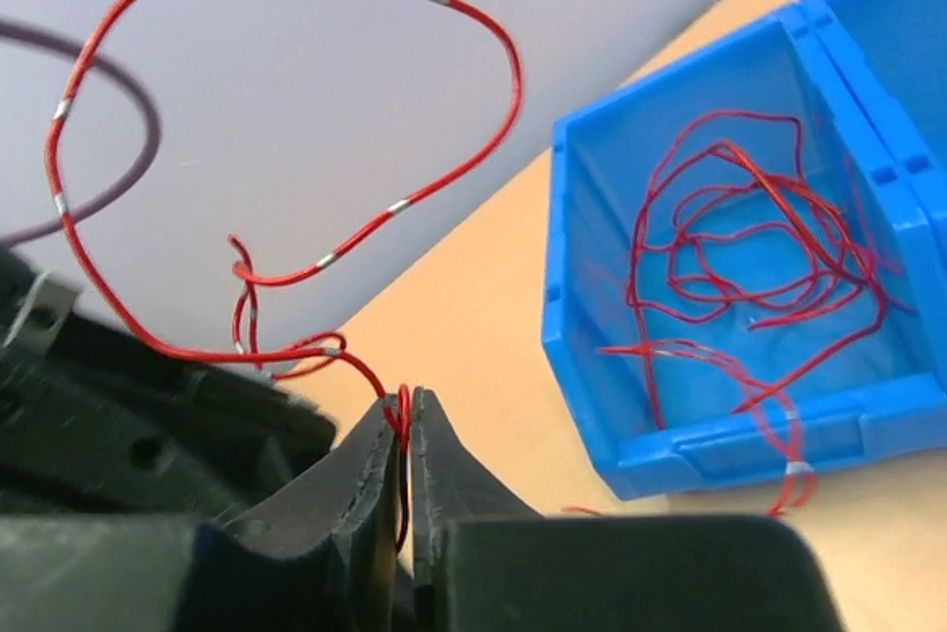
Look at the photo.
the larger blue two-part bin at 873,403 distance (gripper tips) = 7.9 inches
